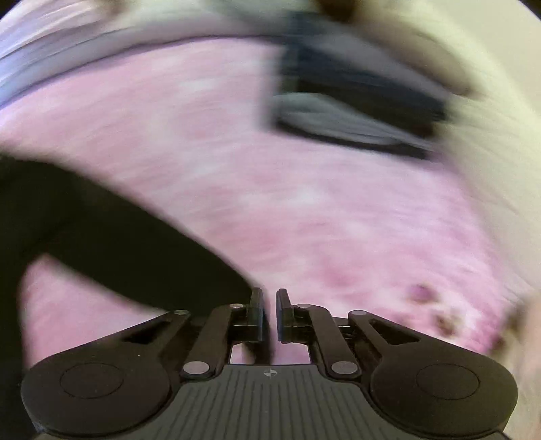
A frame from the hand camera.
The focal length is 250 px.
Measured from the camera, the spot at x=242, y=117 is 16.5 inches away.
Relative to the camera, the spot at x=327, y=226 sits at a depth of 14.1 inches.
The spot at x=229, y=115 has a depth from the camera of 16.3 inches.
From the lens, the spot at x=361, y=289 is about 13.0 inches away.
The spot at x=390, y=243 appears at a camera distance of 14.5 inches.
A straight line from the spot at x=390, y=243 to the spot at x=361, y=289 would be 3.9 inches long.
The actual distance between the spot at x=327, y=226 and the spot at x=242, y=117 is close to 9.8 inches.
